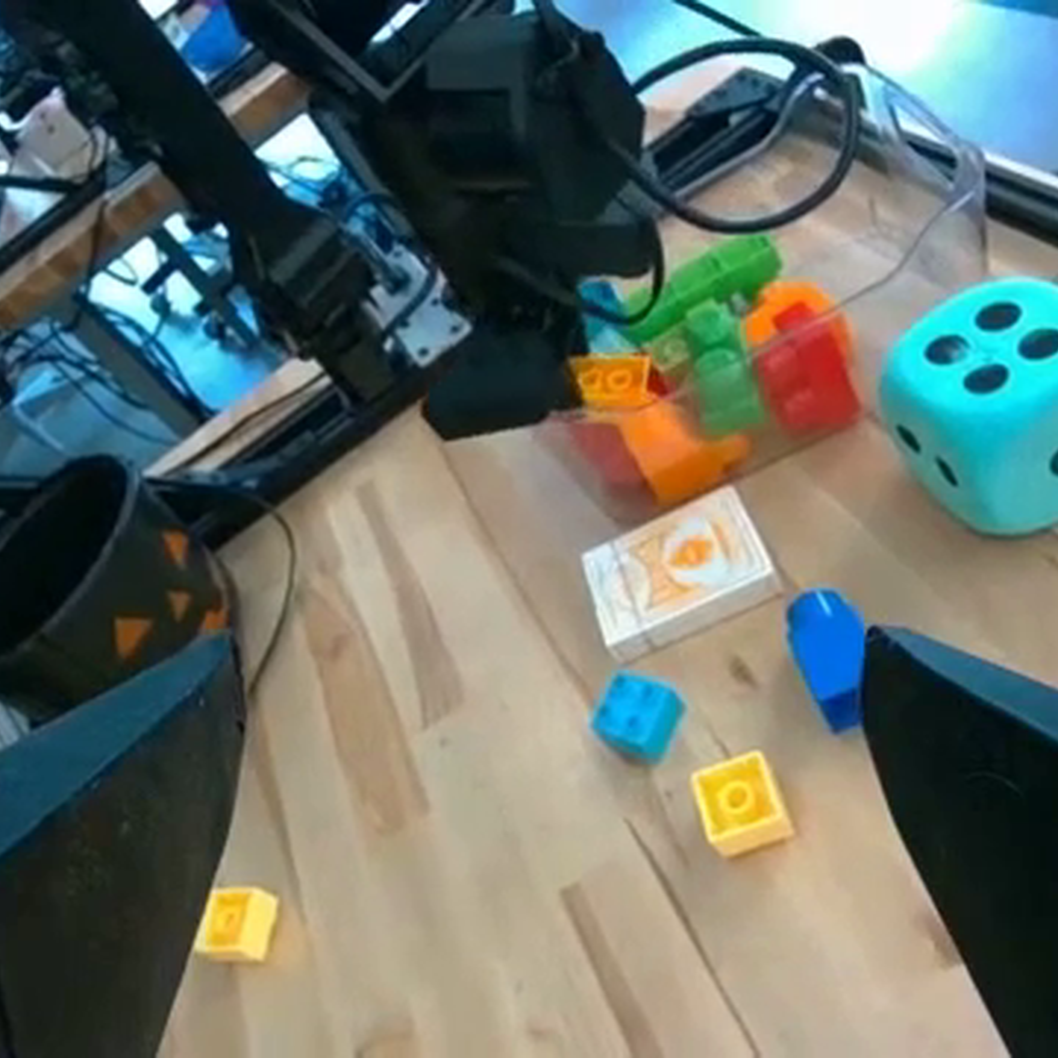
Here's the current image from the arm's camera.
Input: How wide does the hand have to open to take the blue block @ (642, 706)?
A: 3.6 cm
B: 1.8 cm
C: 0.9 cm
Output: A: 3.6 cm
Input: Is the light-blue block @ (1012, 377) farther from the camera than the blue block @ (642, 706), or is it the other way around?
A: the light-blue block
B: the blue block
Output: B: the blue block
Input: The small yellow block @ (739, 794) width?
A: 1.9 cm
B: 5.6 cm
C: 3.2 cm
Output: C: 3.2 cm
